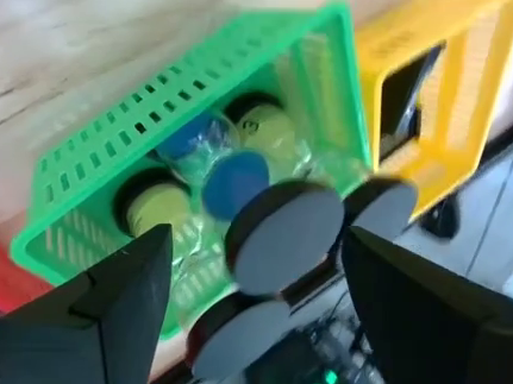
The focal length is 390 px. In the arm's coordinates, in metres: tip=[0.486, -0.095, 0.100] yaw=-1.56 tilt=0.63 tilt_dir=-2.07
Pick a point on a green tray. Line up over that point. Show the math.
Green tray: at (273, 38)
Going straight down, the gripper lands at: (241, 223)
Gap right in the picture ≈ 0.047 m
Gap up in the picture ≈ 0.033 m
Picture right, in the arm's axes = (cos(yaw), sin(yaw)) = (cos(-1.56), sin(-1.56)) = (0.011, -1.000)
Picture up, in the arm's axes = (-sin(yaw), cos(yaw)) = (1.000, 0.011)
Move = gap right × picture right + gap up × picture up = 0.047 × (0.011, -1.000) + 0.033 × (1.000, 0.011) = (0.034, -0.047) m
Target = tip + move = (0.486, -0.095) + (0.034, -0.047) = (0.520, -0.142) m
Distance to move = √(0.034² + (-0.047)²) = 0.058 m
Lined up before the move (within 0.02 m)? 0.058 ≥ 0.02, so no
